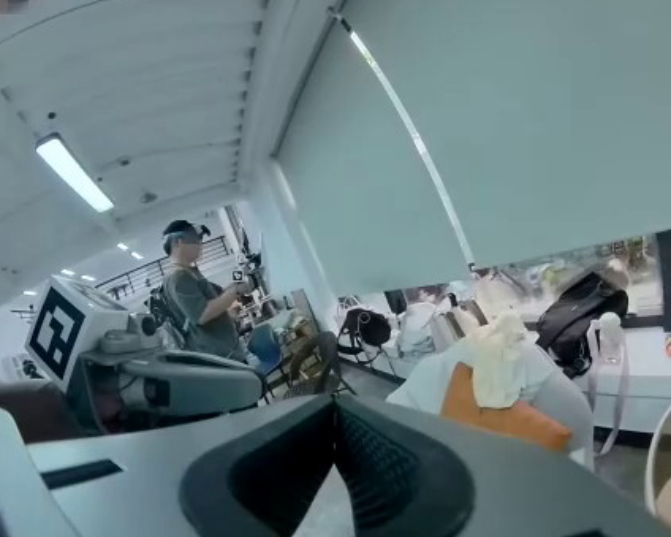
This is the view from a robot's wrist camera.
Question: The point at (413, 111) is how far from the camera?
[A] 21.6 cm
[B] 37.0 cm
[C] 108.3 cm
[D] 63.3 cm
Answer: C

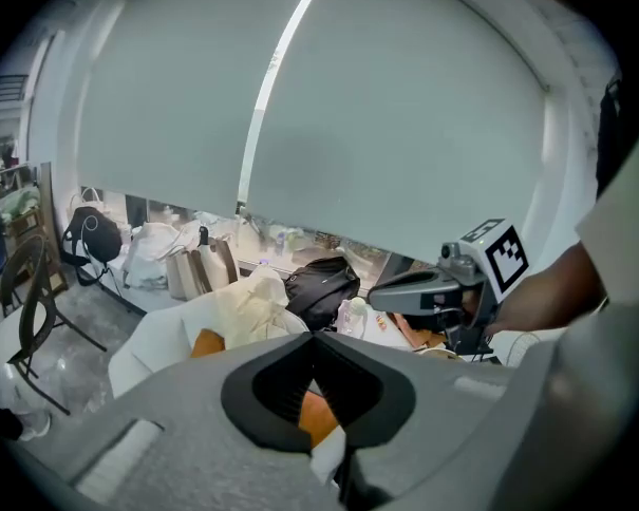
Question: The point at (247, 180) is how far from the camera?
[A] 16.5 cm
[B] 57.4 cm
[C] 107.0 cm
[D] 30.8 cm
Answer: B

